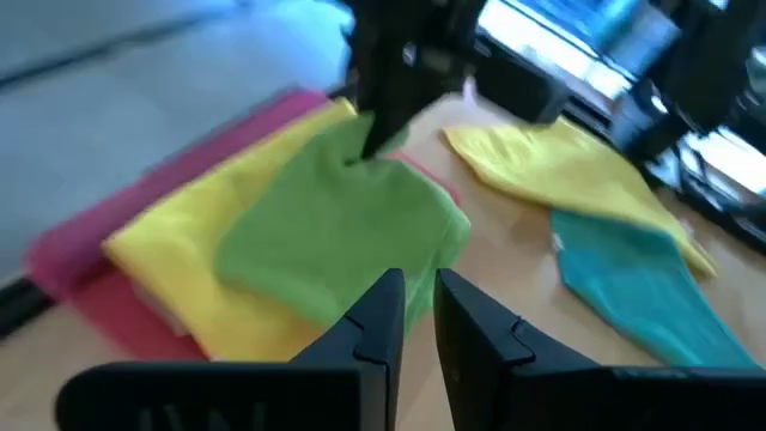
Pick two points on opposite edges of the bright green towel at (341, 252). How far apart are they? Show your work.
True span ≈ 12.7 cm
Edge pixels: (294, 308), (413, 171)
Span in pixels = √((413 − 294)² + (308 − 171)²) = 181 px
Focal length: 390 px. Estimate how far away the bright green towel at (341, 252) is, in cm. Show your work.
Distance = focal length × true span / span in pixels = 390 × 12.7 / 181 = 27.4 cm
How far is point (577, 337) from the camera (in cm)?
38.3
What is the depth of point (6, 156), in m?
1.173
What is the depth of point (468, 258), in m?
0.400
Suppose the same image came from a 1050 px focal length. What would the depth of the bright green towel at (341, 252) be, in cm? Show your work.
Distance = focal length × true span / span in pixels = 1050 × 12.7 / 181 = 73.7 cm
